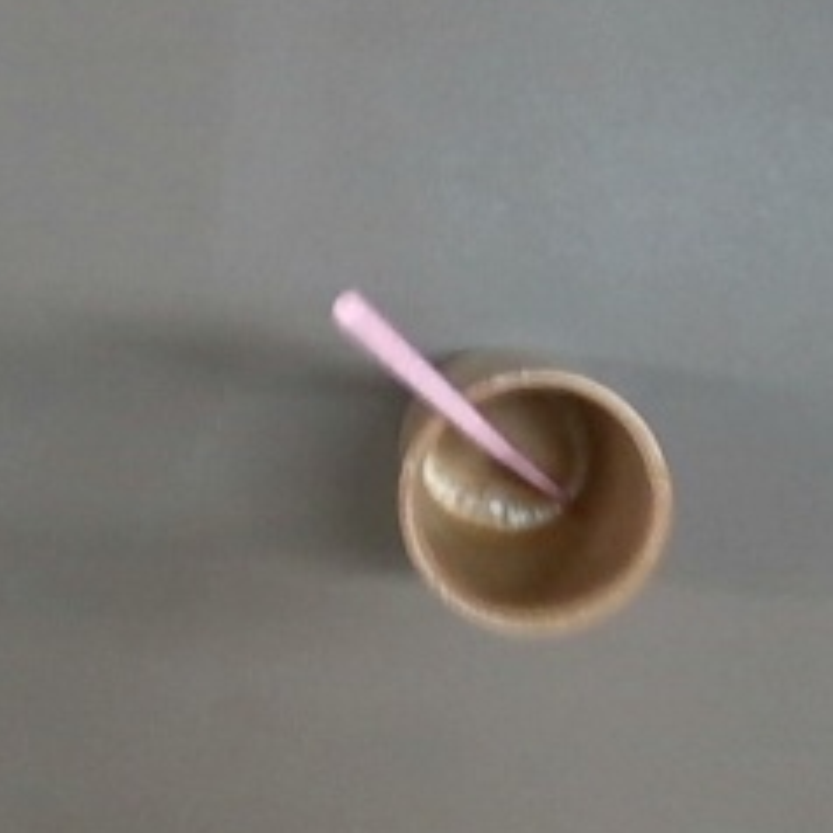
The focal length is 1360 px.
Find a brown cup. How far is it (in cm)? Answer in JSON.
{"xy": [516, 561], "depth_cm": 48.4}
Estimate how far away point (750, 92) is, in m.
0.51
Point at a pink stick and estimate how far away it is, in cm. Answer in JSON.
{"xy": [362, 323], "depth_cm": 43.0}
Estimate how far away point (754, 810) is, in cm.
54.4
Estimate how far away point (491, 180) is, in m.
0.51
